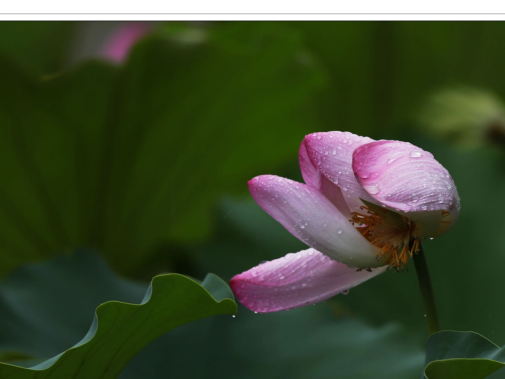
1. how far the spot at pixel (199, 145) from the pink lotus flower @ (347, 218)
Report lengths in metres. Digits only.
0.367
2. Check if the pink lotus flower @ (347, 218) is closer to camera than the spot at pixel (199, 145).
Yes
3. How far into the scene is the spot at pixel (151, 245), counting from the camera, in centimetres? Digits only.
91.3
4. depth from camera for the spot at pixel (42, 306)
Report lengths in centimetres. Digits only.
82.6
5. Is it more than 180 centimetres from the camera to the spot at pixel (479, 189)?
No
